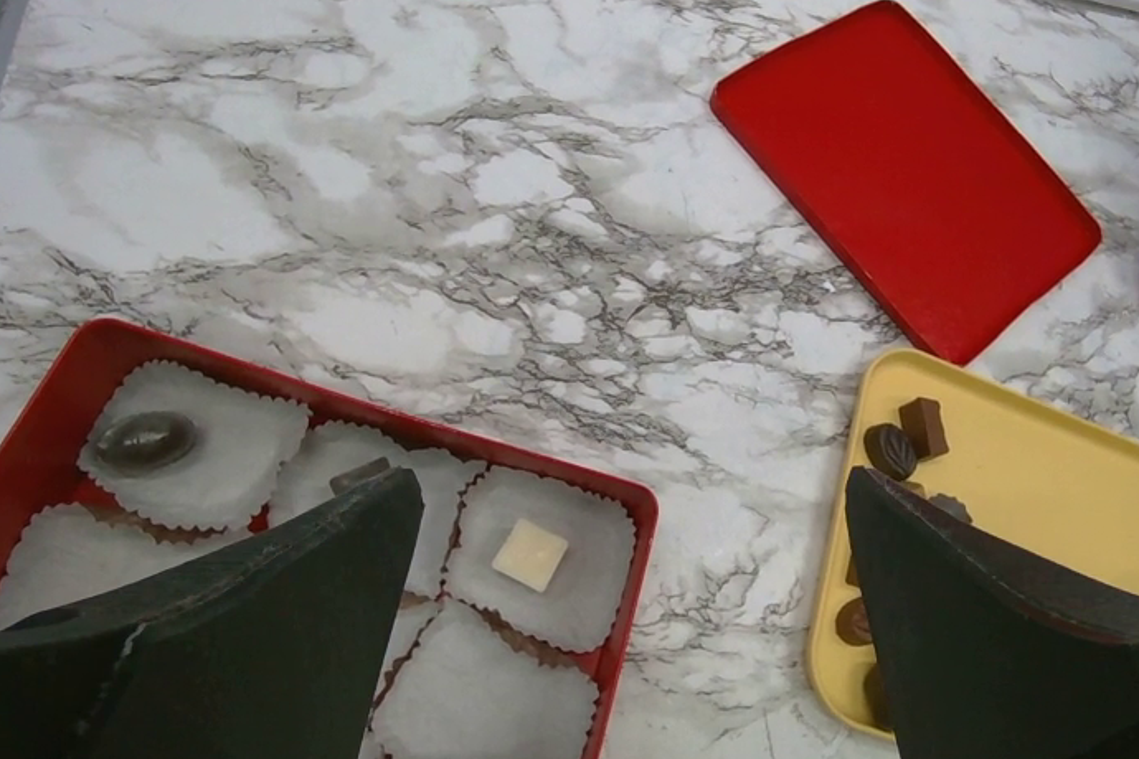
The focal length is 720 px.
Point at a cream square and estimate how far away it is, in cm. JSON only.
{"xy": [534, 548], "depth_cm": 33.6}
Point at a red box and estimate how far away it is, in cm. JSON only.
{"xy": [28, 479], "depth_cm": 28.0}
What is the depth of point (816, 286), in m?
0.454
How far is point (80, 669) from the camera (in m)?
0.061
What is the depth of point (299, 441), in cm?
32.5
